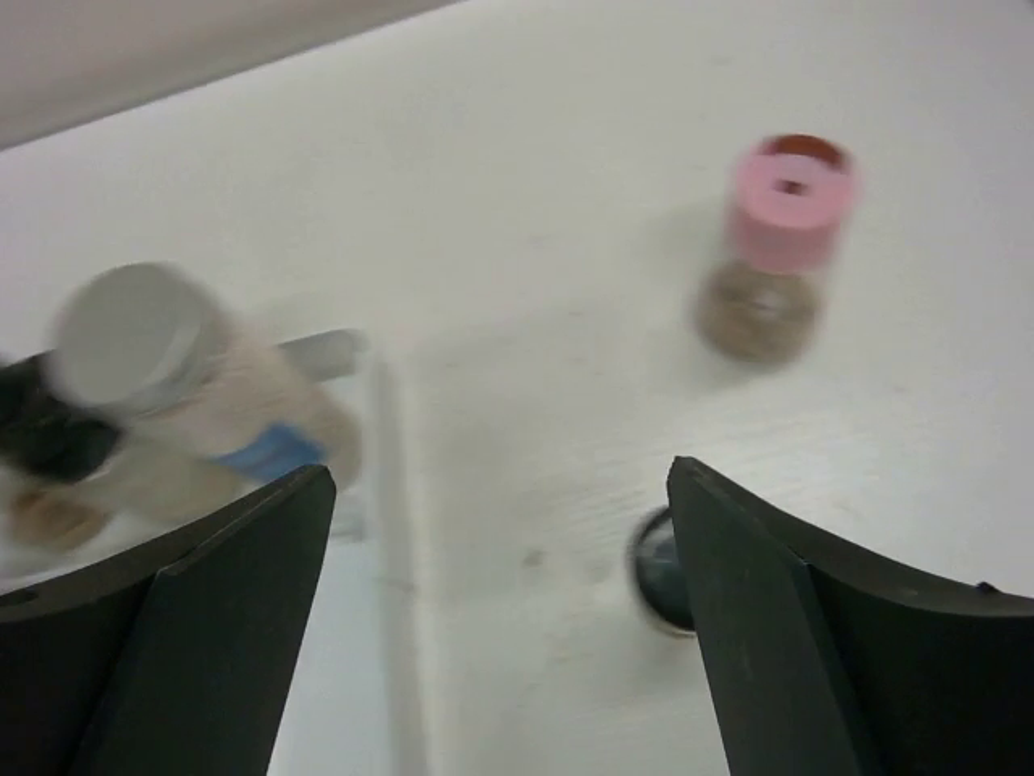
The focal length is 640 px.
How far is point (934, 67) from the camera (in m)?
0.385
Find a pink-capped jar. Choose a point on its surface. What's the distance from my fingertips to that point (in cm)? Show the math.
Where the fingertips would meet: at (498, 476), depth: about 14.9 cm
Pink-capped jar: at (795, 181), depth: about 24.7 cm
Ahead = object depth - fingertip depth = 24.7 - 14.9 = 9.8 cm
Right of the fingertips: about 11.3 cm
Down from the fingertips: about -10.2 cm
Total distance = sqrt(ahead^2 + right^2 + down^2) = sqrt(9.8^2 + 11.3^2 + (-10.2)^2) = 18.1 cm
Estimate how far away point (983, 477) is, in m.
0.291
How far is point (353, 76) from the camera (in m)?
0.480
